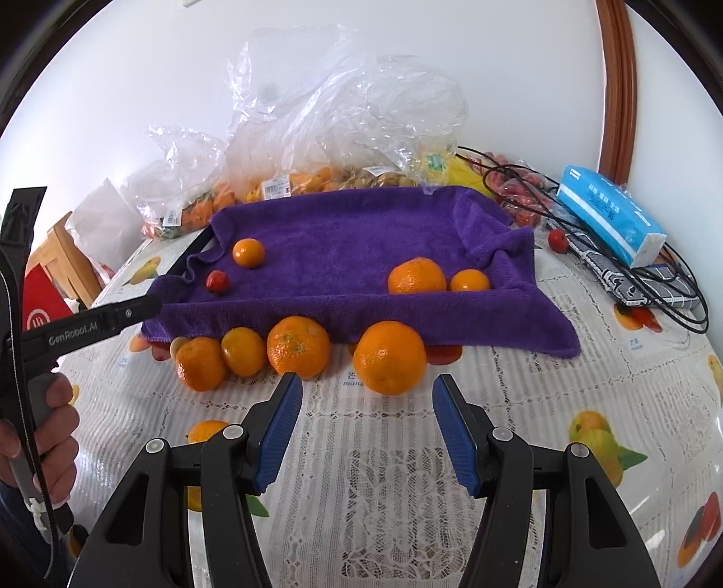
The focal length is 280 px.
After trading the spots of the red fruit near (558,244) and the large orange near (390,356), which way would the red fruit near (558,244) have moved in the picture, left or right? left
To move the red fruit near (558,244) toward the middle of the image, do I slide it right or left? left
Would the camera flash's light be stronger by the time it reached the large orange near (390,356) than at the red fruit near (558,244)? yes
